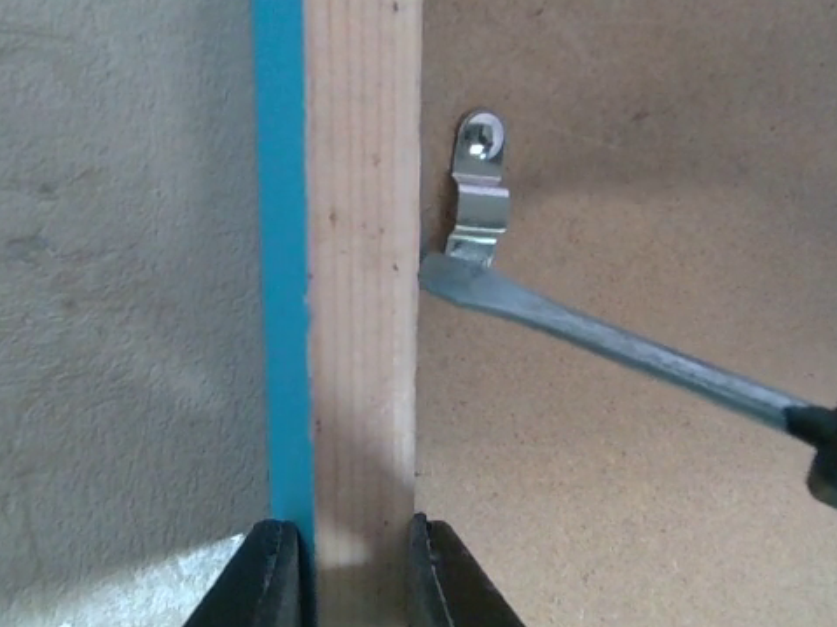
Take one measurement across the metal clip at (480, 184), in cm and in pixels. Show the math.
True size ≈ 2.0 cm
Opposite edges: (475, 262), (486, 112)
Apparent size = √((486 − 475)² + (262 − 112)²) = 150 px
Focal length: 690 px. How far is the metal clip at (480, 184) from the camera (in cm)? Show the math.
Distance from the camera = focal length × true size / apparent size = 690 × 2.0 / 150 = 9.2 cm
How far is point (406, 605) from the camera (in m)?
0.087
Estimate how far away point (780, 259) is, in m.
0.121
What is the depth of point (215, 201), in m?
0.091
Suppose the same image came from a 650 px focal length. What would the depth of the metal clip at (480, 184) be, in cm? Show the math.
Distance from the camera = focal length × true size / apparent size = 650 × 2.0 / 150 = 8.7 cm
